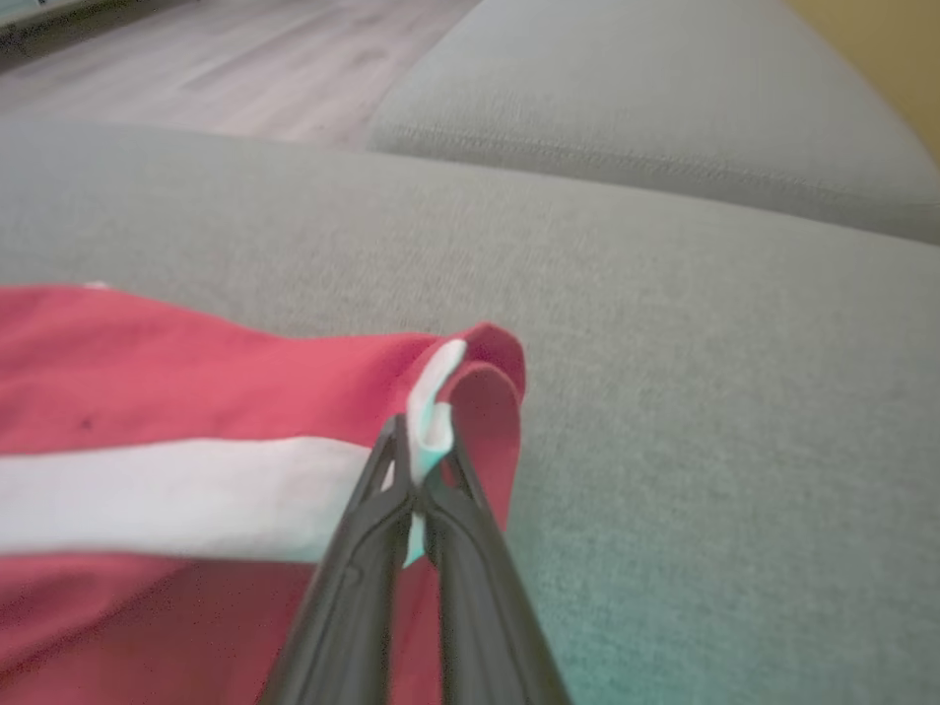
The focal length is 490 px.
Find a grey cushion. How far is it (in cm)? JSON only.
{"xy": [685, 95], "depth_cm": 44.4}
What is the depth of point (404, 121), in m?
0.47
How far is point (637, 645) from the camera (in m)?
0.12
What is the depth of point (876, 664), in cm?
11.6
